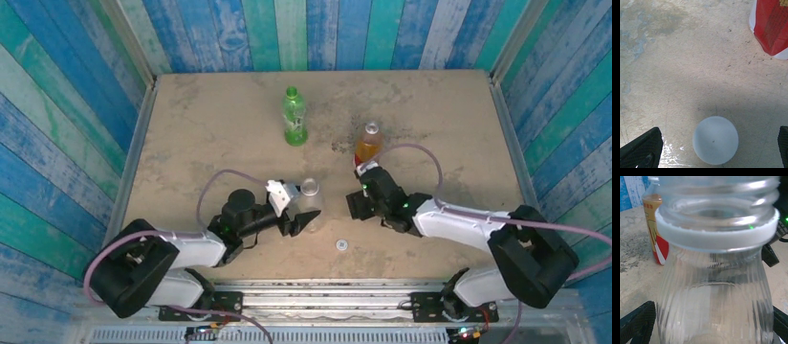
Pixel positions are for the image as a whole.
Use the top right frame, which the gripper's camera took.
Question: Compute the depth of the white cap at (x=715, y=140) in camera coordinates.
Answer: ~126 mm

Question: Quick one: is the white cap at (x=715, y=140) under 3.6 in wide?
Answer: yes

